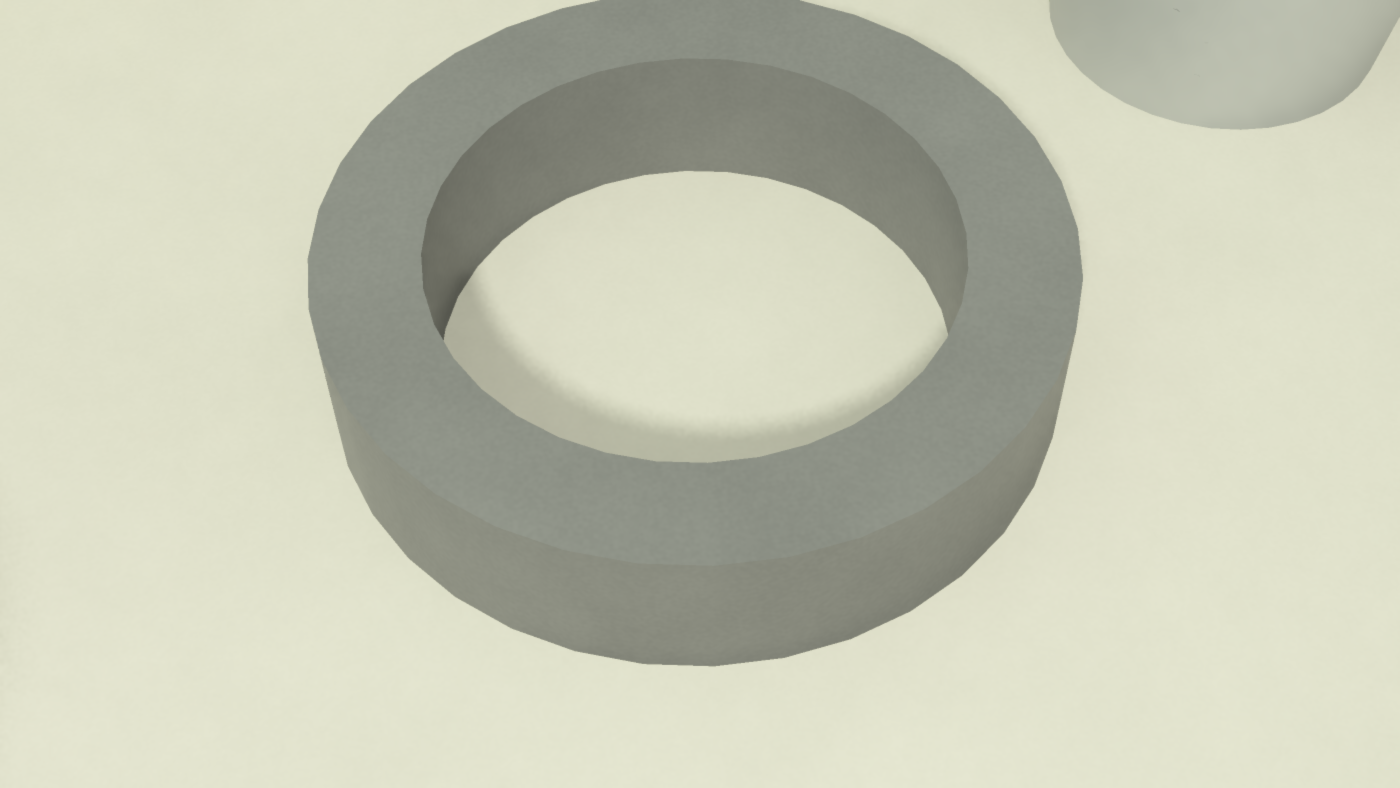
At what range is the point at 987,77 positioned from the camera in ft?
1.09

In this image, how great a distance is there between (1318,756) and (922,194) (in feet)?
0.32

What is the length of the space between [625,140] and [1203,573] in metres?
0.11

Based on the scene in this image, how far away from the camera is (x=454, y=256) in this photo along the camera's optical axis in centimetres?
29.5

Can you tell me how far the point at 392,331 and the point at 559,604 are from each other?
0.144 ft

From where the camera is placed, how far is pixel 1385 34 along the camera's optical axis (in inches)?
12.51

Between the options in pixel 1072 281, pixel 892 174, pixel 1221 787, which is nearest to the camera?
pixel 1221 787

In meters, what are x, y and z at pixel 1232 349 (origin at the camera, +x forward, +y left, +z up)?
(0.294, -0.079, 0.007)

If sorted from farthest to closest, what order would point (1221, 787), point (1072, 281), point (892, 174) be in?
point (892, 174)
point (1072, 281)
point (1221, 787)

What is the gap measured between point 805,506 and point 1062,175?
96mm

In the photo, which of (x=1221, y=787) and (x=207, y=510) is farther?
(x=207, y=510)

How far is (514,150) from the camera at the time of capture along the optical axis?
0.978 ft

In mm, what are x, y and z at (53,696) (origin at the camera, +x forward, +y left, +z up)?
(259, 85, -40)

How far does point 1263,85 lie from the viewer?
1.028ft

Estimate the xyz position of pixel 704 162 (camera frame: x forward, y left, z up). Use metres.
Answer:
(0.316, -0.001, 0.037)

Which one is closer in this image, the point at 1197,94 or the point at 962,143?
the point at 962,143

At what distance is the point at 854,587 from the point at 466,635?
0.05m

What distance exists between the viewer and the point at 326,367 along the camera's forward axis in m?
0.26

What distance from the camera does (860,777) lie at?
25.1 centimetres

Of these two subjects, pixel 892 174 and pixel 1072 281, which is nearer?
pixel 1072 281

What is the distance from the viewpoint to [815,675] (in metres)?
0.26

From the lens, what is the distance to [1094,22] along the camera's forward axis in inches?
12.57
